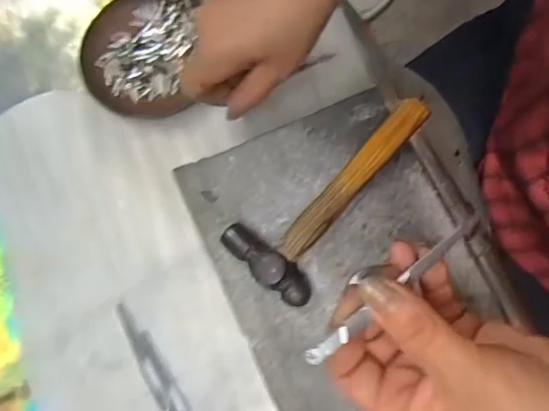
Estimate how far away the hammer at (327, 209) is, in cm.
29.5
